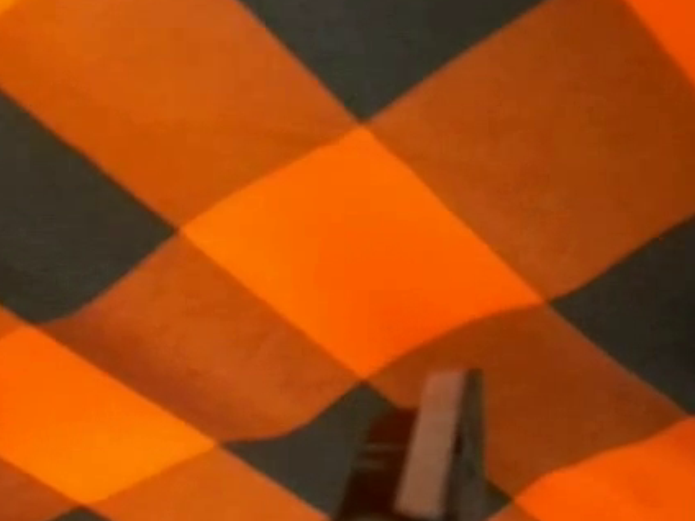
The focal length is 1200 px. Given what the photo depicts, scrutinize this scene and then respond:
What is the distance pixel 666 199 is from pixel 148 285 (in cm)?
8.6

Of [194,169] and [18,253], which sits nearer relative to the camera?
[194,169]

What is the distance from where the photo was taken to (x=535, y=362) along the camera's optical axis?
0.638 feet

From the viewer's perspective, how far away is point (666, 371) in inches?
7.43

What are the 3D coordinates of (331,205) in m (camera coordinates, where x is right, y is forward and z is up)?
(-0.002, 0.182, 0.008)

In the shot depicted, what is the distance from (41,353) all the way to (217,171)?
60mm

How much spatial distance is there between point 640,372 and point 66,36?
98 mm

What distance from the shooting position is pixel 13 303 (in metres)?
0.215

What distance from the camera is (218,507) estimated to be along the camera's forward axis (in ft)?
0.804

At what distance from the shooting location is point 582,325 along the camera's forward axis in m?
0.186

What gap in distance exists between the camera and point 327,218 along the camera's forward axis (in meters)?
0.184

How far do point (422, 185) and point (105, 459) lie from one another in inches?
3.91

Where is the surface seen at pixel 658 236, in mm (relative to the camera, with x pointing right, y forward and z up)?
(45, 170, 4)

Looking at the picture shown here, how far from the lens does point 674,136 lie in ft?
0.515

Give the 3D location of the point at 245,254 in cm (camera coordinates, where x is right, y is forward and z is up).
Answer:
(-1.5, 19.4, 0.1)

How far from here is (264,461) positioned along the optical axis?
231 millimetres

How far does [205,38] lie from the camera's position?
0.166 meters

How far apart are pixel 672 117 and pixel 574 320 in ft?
0.139
